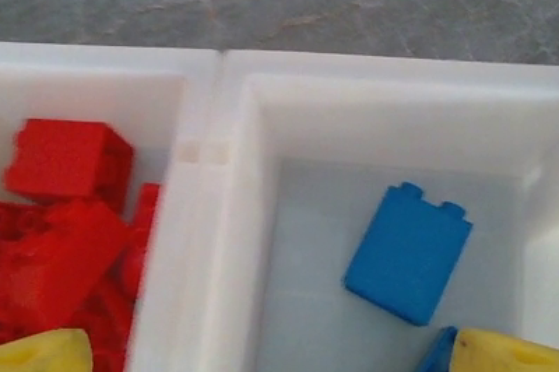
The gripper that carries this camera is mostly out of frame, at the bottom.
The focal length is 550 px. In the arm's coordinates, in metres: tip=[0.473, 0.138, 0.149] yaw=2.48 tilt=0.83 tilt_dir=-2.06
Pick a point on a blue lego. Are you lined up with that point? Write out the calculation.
Blue lego: at (405, 259)
Where the gripper would land if it went straight down: (333, 357)
Error right in the picture: about 0.029 m
Error up in the picture: about 0.031 m
Picture right, in the arm's axes = (cos(yaw), sin(yaw)) = (cos(2.48), sin(2.48)) = (-0.789, 0.614)
Picture up, in the arm's axes = (-sin(yaw), cos(yaw)) = (-0.614, -0.789)
Move = error right * picture right + error up * picture up = 0.029 * (-0.789, 0.614) + 0.031 * (-0.614, -0.789) = (-0.042, -0.007) m
New position = tip + move = (0.473, 0.138) + (-0.042, -0.007) = (0.431, 0.131) m
Distance to move = sqrt((-0.042)^2 + (-0.007)^2) = 0.043 m
Lined up (within 0.02 m)? 0.043 >= 0.02, so no
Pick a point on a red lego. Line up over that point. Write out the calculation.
Red lego: at (66, 158)
Where the gripper would land if it went straight down: (333, 357)
Error right in the picture: about -0.101 m
Error up in the picture: about 0.075 m
Picture right, in the arm's axes = (cos(yaw), sin(yaw)) = (cos(2.48), sin(2.48)) = (-0.789, 0.614)
Picture up, in the arm's axes = (-sin(yaw), cos(yaw)) = (-0.614, -0.789)
Move = error right * picture right + error up * picture up = -0.101 * (-0.789, 0.614) + 0.075 * (-0.614, -0.789) = (0.034, -0.121) m
New position = tip + move = (0.473, 0.138) + (0.034, -0.121) = (0.507, 0.017) m
Distance to move = sqrt(0.034^2 + (-0.121)^2) = 0.126 m
Lined up to begin with (within 0.02 m)? 0.126 >= 0.02, so no
